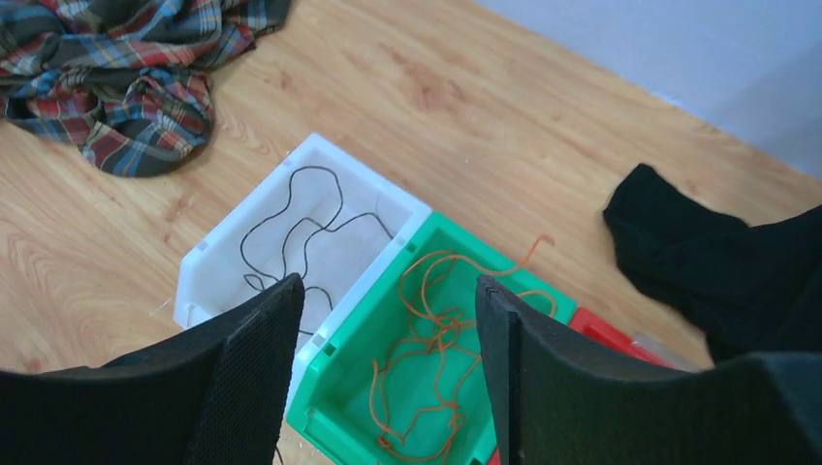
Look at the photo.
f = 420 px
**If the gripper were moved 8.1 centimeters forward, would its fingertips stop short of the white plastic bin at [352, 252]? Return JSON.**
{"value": true}

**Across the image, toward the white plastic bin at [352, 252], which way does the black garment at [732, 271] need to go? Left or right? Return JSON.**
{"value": "left"}

